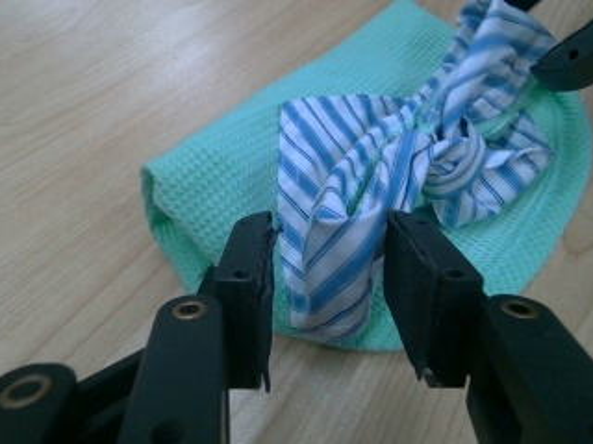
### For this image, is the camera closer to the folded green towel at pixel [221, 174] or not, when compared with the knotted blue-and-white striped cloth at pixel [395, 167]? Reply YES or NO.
NO

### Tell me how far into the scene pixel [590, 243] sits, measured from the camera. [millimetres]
Maybe 152 millimetres.

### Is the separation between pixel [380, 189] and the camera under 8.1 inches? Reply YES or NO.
YES

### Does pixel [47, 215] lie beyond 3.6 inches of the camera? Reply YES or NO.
YES

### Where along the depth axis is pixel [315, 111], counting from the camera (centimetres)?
Around 13.9 centimetres.

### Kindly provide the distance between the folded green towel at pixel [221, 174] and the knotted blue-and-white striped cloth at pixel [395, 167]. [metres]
Estimated: 0.059 metres.

